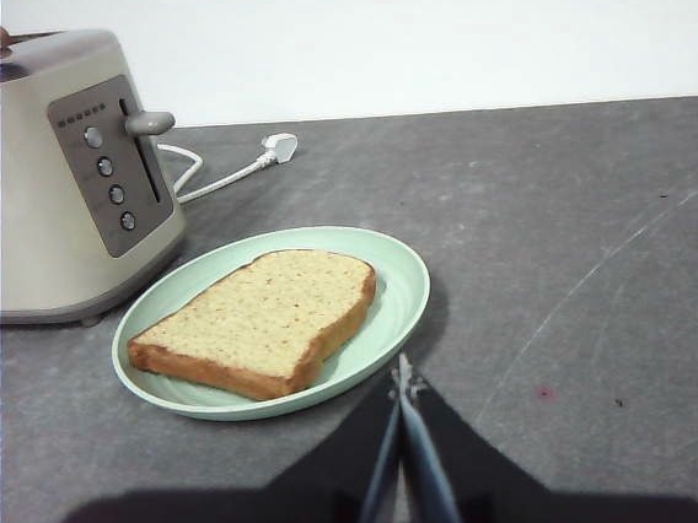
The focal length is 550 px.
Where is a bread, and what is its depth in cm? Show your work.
Pixel: (254, 337)
Endpoints: (193, 380), (367, 263)
Span in pixels = √((367 - 193)² + (380 - 263)²) = 210 px
True span ≈ 13.6 cm
Depth = focal length · true span / span in pixels = 550 · 13.6 / 210 = 35.6 cm
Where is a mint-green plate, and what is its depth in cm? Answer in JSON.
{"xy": [397, 308], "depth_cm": 36.5}
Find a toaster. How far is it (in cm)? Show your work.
Pixel: (94, 224)
Endpoints: (92, 31), (92, 318)
Span in pixels = 318 - 31 = 287 px
True span ≈ 19.6 cm
Depth = focal length · true span / span in pixels = 550 · 19.6 / 287 = 37.6 cm
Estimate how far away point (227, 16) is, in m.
0.72
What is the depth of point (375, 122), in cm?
75.0
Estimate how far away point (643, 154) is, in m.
0.54
